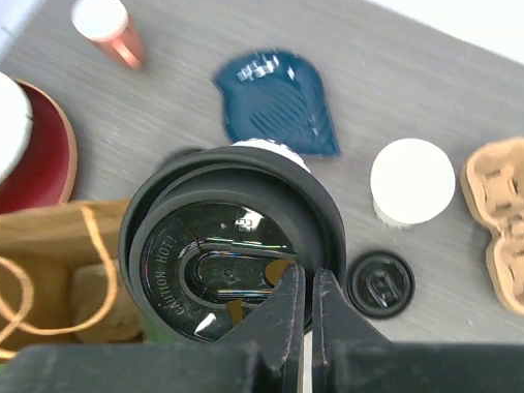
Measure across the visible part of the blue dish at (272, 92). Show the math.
Actual span ≈ 14.4 cm
Edges: (224, 122), (323, 96)
Span in the image = √((323 − 224)² + (122 − 96)²) = 102 px
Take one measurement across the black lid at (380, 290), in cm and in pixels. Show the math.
Actual span ≈ 8.0 cm
Edges: (380, 251), (380, 318)
Span in the image = 318 − 251 = 67 px
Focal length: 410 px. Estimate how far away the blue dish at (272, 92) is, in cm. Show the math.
Depth = focal length × actual span / span in the image = 410 × 14.4 / 102 = 57.9 cm
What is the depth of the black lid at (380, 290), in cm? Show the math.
Depth = focal length × actual span / span in the image = 410 × 8.0 / 67 = 49.0 cm
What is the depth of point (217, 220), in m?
0.143
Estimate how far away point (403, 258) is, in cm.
54.5
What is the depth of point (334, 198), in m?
0.567
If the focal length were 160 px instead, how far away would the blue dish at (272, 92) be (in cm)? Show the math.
Depth = focal length × actual span / span in the image = 160 × 14.4 / 102 = 22.6 cm
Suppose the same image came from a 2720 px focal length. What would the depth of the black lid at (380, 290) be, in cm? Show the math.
Depth = focal length × actual span / span in the image = 2720 × 8.0 / 67 = 324.8 cm
